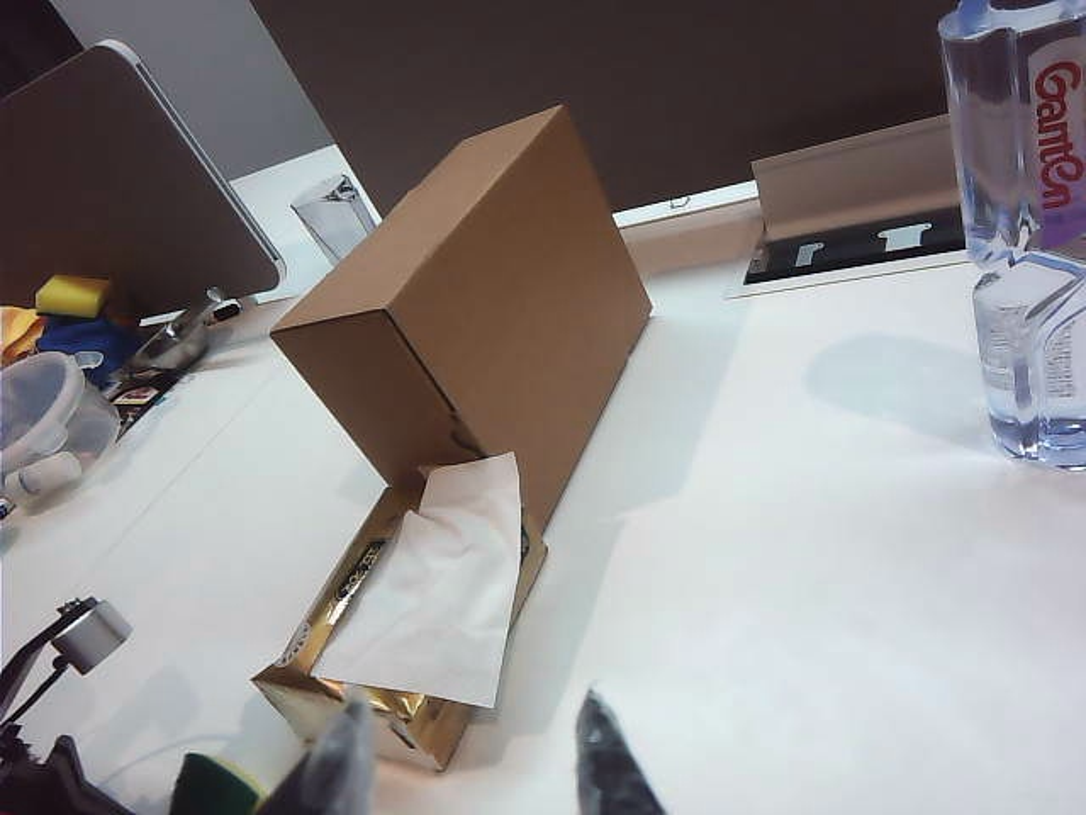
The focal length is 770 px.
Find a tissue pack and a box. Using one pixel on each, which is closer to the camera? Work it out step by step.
Tissue pack: pixel (409, 630), depth: about 36.7 cm
Box: pixel (477, 325), depth: about 42.0 cm
Compare the depths: 36.7 < 42.0
Closer to the camera: tissue pack
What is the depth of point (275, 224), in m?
1.350
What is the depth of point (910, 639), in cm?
32.4
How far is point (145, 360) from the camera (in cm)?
95.3
